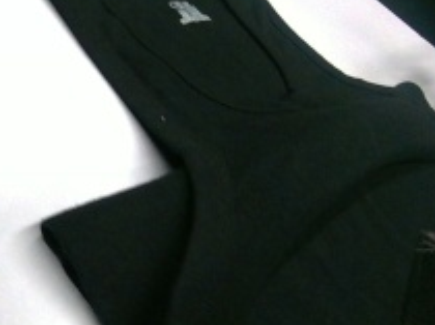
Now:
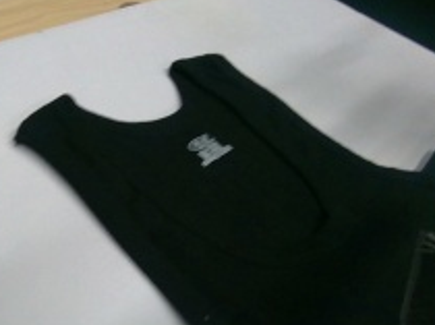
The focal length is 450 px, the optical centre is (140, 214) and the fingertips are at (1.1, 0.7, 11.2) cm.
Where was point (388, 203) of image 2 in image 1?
[347, 100]
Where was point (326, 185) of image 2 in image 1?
[294, 72]
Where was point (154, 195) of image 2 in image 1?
[128, 24]
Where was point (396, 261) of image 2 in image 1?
[348, 141]
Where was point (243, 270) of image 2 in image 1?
[205, 103]
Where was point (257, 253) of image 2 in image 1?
[221, 97]
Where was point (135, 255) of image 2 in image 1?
[98, 60]
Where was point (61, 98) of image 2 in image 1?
out of view
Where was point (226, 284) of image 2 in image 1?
[187, 107]
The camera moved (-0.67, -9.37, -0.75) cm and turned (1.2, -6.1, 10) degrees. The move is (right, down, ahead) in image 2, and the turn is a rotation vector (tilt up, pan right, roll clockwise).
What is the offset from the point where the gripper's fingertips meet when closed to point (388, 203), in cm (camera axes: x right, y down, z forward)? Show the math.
In image 1: (347, 100)
Lens distortion: small
With the camera's turn undone = (347, 100) rotated by (-1.2, 6.1, -10) degrees = (383, 64)
Parallax in y = 64 - 203 = -139 px
Pixels from centre = 64 - 214 = -150 px
Depth = (focal length * move down - pixels from centre * move ahead) / parallax = (450 * (-9.37) - (-150) * (-0.75)) / (-139) = (-4216.5 - 112.5) / (-139) = -4329 / (-139) = 31.1 cm
Right of the camera = (x - centre x) * depth / focal length = (388 - 140) * 31.1 / 450 = 17.1 cm
Down from the camera = (y - centre y) * depth / focal length = (203 - 214) * 31.1 / 450 = -0.8 cm
Offset = (right, down, depth) - fingertips = (17.1, -0.8, 31.1) - (1.1, 0.7, 11.2) = (16.0, -1.5, 19.9) cm
Between the fingers? no
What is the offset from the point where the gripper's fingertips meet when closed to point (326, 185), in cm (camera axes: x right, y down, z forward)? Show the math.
In image 1: (294, 72)
Lens distortion: small
With the camera's turn undone = (294, 72) rotated by (-1.2, 6.1, -10) degrees = (320, 47)
Parallax in y = 47 - 185 = -138 px
Pixels from centre = 47 - 214 = -167 px
Depth = (focal length * move down - pixels from centre * move ahead) / parallax = (450 * (-9.37) - (-167) * (-0.75)) / (-138) = (-4216.5 - 125.25) / (-138) = -4341.75 / (-138) = 31.5 cm
Right of the camera = (x - centre x) * depth / focal length = (326 - 140) * 31.5 / 450 = 13.0 cm
Down from the camera = (y - centre y) * depth / focal length = (185 - 214) * 31.5 / 450 = -2.0 cm
Offset = (right, down, depth) - fingertips = (13.0, -2.0, 31.5) - (1.1, 0.7, 11.2) = (11.9, -2.7, 20.3) cm
Between the fingers? no
